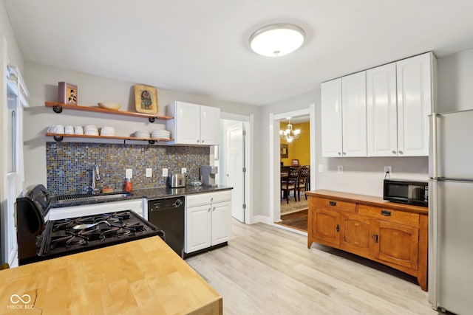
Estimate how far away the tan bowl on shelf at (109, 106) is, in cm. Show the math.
Edges: (97, 104), (121, 107)
Real size ~ 29.1 cm
Apparent size = sqrt((121 - 97)**2 + (107 - 104)**2) = 24 px
Focal length ~ 230 px
Depth = focal length * real size / apparent size = 230 * 29.1 / 24 = 278.9 cm
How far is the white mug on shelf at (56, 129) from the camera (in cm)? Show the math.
Edges: (46, 130), (64, 130)
Real size ~ 18.7 cm
Apparent size = 64 - 46 = 18 px
Depth = focal length * real size / apparent size = 230 * 18.7 / 18 = 238.9 cm
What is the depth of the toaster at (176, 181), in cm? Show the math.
Edges: (168, 180), (185, 180)
Real size ~ 25.4 cm
Apparent size = 185 - 168 = 17 px
Depth = focal length * real size / apparent size = 230 * 25.4 / 17 = 343.6 cm
